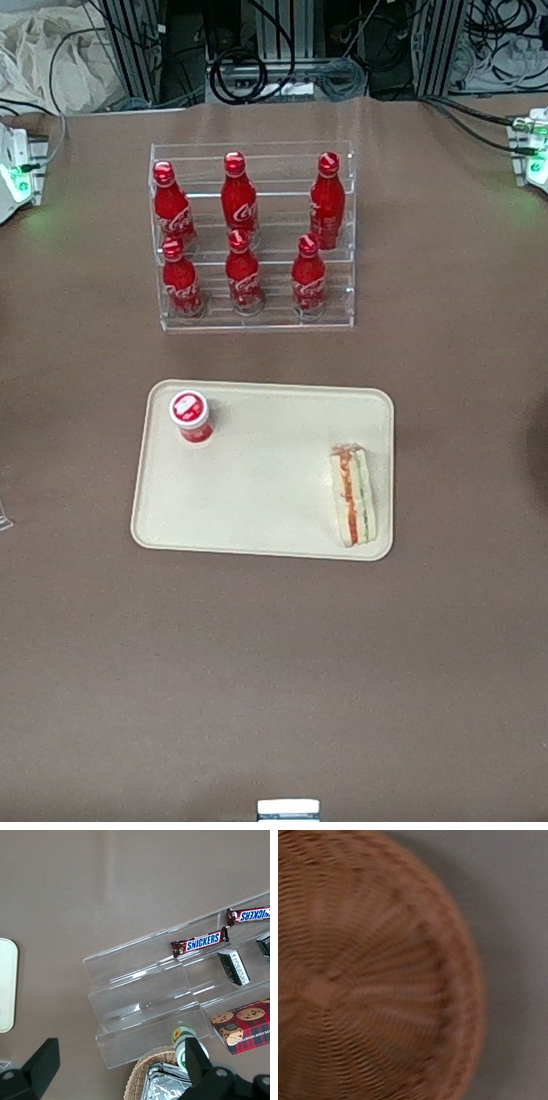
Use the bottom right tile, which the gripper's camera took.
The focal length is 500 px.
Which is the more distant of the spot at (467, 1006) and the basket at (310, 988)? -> basket at (310, 988)
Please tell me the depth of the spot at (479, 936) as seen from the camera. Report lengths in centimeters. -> 42.3
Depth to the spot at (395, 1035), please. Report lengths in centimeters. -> 44.2
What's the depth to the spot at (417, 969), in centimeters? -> 42.9
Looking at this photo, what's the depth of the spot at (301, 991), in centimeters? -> 46.0
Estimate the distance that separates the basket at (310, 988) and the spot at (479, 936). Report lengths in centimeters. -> 15.6
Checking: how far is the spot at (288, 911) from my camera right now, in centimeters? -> 45.0
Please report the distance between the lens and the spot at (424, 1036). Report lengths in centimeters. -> 43.2
